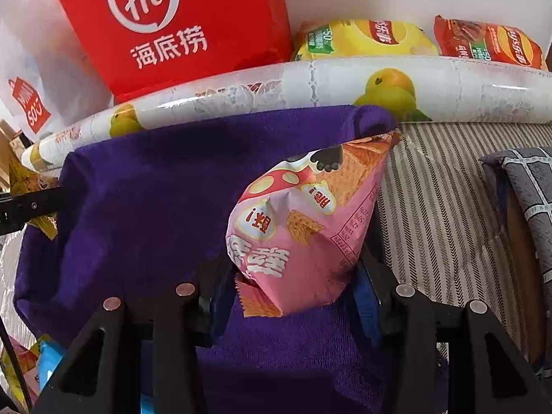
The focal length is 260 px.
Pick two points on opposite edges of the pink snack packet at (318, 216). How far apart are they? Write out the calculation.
Actual span ≈ 5.8 cm
Edges: (302, 155), (339, 295)
Span in pixels = √((339 - 302)² + (295 - 155)²) = 145 px
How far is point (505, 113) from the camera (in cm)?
17.9
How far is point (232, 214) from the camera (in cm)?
9.2
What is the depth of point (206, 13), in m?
0.183
